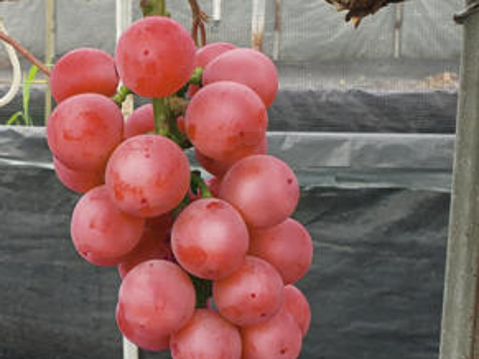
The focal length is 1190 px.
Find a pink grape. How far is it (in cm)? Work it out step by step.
Pixel: (148, 175)
Opposite edges: (111, 195), (186, 157)
Span in pixels = sqrt((186 - 111)**2 + (195 - 157)**2) = 84 px
True span ~ 3.1 cm
Depth = focal length * true span / span in pixels = 1190 * 3.1 / 84 = 43.9 cm
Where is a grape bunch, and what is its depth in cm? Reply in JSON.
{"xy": [186, 218], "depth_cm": 45.0}
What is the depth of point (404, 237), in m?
1.43
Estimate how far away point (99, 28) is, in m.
1.87
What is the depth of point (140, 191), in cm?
43.6
